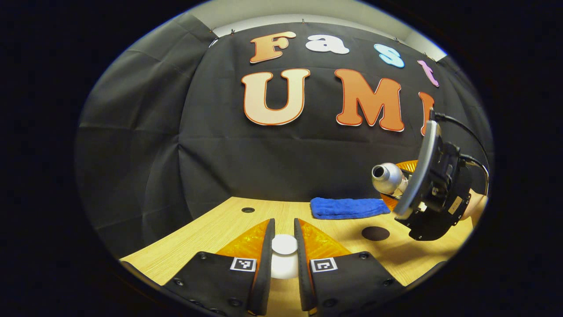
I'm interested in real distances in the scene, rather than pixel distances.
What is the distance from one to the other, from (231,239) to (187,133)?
1.938 feet

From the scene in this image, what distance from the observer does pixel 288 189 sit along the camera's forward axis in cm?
65.9

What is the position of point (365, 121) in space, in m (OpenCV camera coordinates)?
(0.381, -0.208, 0.537)

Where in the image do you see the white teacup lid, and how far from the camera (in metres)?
[283,255], 0.086 metres

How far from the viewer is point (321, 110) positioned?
1.857 feet

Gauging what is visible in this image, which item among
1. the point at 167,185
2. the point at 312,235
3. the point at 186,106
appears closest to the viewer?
the point at 312,235

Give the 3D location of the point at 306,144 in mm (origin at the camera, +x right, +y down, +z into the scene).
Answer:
(108, -88, 605)

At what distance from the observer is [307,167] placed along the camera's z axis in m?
0.627

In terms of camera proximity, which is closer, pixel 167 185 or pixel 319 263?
pixel 319 263

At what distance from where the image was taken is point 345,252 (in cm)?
7.6

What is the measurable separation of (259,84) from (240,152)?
39.4cm

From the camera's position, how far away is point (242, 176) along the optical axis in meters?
0.666

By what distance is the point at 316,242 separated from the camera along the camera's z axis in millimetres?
94

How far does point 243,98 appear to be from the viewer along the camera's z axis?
2.008ft

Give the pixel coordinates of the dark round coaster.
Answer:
(375, 233)

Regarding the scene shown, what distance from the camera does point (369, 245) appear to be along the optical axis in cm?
26.2

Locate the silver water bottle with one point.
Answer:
(385, 176)

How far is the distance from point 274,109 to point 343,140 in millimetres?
349

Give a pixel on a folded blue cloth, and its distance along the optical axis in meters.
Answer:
[347, 208], 0.508 meters

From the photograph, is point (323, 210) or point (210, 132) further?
point (210, 132)

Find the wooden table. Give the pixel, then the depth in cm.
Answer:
(210, 238), 29.5 cm

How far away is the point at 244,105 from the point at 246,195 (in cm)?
51.5
